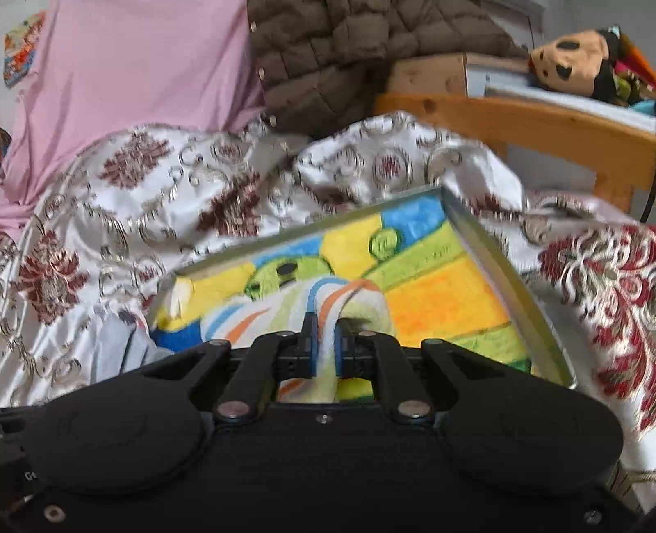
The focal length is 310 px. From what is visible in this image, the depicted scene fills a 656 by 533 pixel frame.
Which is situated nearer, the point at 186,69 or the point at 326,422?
the point at 326,422

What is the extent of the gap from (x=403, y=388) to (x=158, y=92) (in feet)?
3.31

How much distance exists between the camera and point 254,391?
6.5 cm

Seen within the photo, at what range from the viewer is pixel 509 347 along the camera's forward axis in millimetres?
168

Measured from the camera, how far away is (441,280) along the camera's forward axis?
9.48 inches

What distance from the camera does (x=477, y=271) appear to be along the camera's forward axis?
23.0cm

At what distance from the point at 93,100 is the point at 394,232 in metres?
0.96

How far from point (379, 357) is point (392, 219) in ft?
0.81

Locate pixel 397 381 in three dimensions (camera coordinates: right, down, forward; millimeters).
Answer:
(17, 28, 71)

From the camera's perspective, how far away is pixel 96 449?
3.8 centimetres

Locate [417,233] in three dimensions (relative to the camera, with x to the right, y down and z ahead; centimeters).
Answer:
(8.6, -3.2, 28.9)

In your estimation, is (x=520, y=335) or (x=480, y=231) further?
(x=480, y=231)

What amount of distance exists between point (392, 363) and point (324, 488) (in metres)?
0.04

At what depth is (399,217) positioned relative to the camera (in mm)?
312

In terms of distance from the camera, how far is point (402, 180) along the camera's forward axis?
1.225 ft

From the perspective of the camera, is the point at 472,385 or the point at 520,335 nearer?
the point at 472,385

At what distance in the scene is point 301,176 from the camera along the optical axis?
0.53 m
